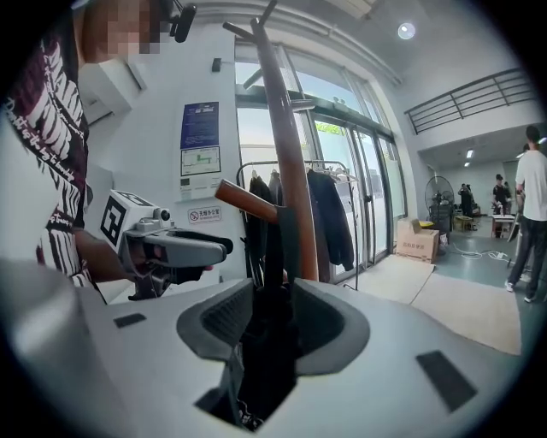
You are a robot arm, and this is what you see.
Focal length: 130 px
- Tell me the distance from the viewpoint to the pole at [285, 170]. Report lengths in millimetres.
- around 144 mm
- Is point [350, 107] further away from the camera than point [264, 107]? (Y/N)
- Y
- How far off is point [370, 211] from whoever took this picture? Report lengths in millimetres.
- around 1740 mm
